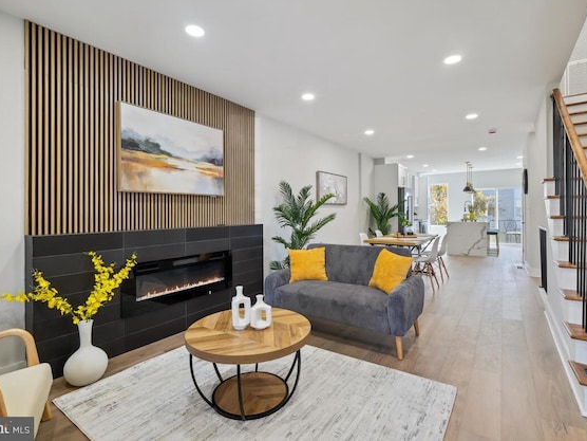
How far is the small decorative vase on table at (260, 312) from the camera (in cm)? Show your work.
Edge pixels: (260, 294), (260, 330)
Real size ≈ 24.4 cm
Size in pixels = 330 − 294 = 36 px
Focal length ≈ 300 px
Distance from the camera = focal length × real size ÷ size in pixels = 300 × 24.4 ÷ 36 = 203.3 cm
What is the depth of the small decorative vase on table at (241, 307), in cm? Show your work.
Edge pixels: (241, 285), (241, 330)
Real size ≈ 30.7 cm
Size in pixels = 330 − 285 = 45 px
Distance from the camera = focal length × real size ÷ size in pixels = 300 × 30.7 ÷ 45 = 204.7 cm
